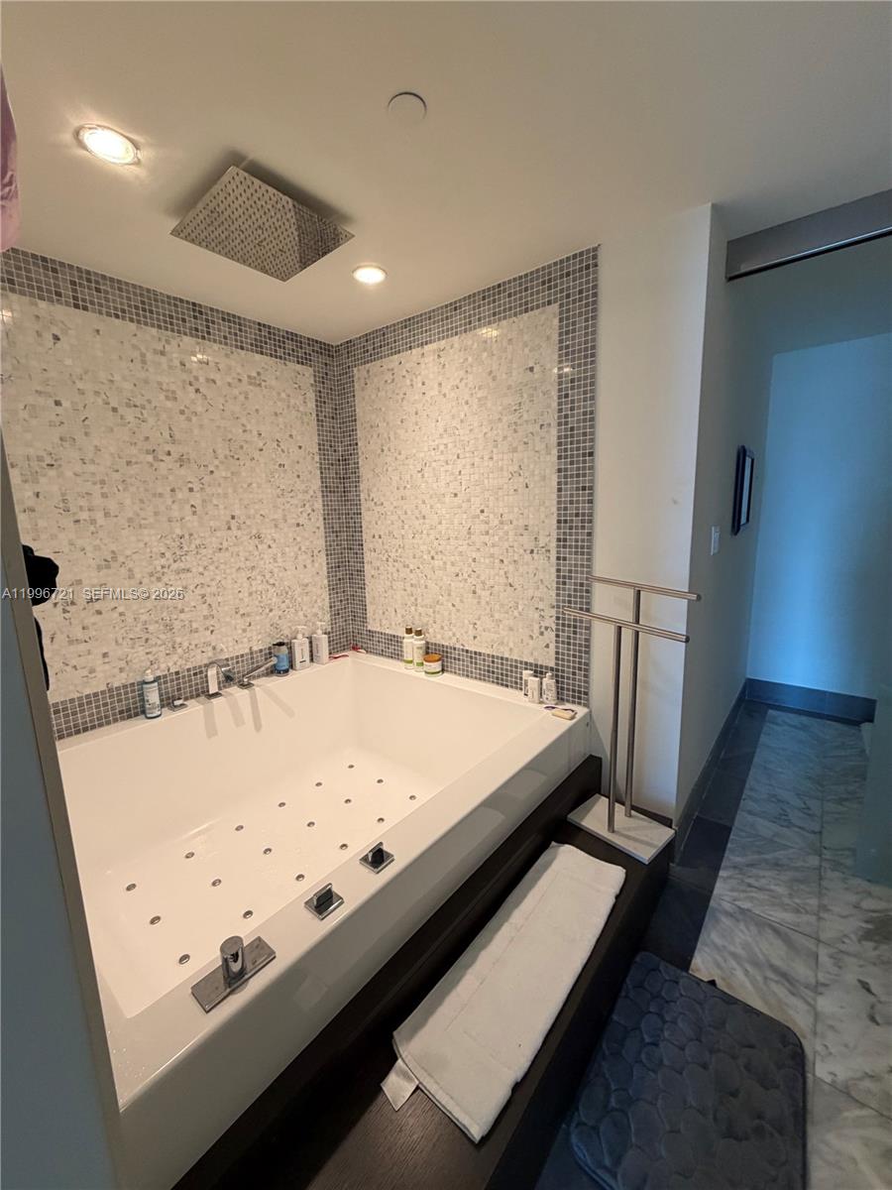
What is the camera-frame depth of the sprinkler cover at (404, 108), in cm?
109.3
